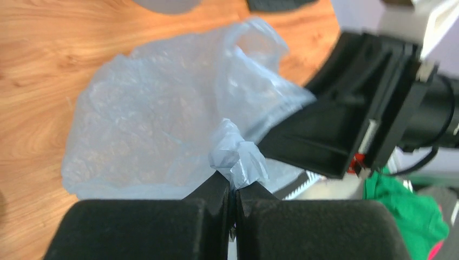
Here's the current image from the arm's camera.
<question>Gripper needs to go left or right to reach the pale blue-grey trash bag @ (191, 79)?</question>
<answer>left</answer>
<question>Would the pale blue-grey trash bag @ (191, 79) remain out ahead of the end effector after it moves 0.3 m forward?</question>
<answer>no</answer>
